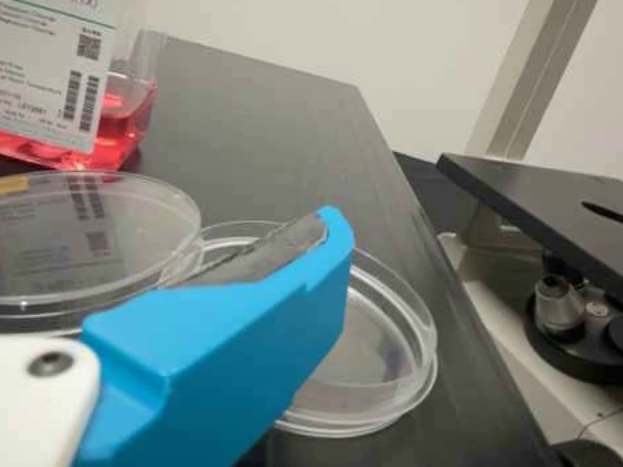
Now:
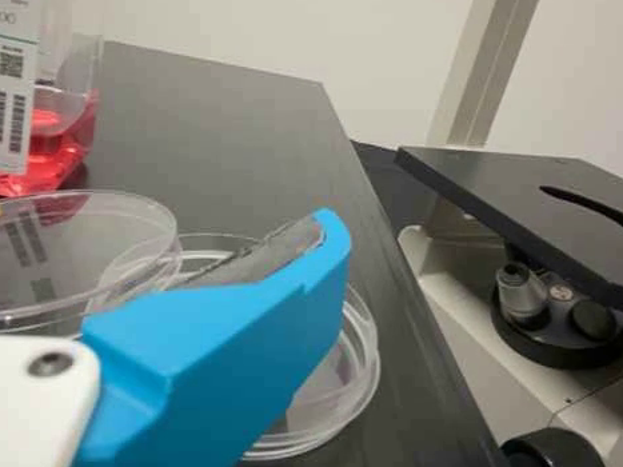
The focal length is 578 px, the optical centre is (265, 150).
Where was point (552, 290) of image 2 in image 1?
[589, 306]
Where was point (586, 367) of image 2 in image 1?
[619, 383]
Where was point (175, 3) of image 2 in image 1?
[211, 0]
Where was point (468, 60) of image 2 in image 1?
[514, 73]
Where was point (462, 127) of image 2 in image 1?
[503, 138]
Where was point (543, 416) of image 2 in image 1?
[574, 428]
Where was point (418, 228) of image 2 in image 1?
[453, 236]
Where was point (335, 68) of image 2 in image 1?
[366, 75]
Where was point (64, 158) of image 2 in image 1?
[126, 141]
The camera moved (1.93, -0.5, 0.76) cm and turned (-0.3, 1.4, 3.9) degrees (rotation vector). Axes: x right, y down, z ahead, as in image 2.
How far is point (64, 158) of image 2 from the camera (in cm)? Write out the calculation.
Match in image 1: (126, 141)
Lens distortion: small
Corrected for the turn = (126, 141) rotated by (0.3, -1.4, -3.9) degrees = (111, 148)
Shift in x = 111 − 64 = 47 px
Pixels from centre = 111 − 265 = -154 px
Depth = (focal length × move right − pixels from centre × move ahead) ÷ shift = (578 × 1.93 − (-154) × 0.76) ÷ 47 = (1115.54 − (-117.04)) ÷ 47 = 1232.58 ÷ 47 = 26.2 cm
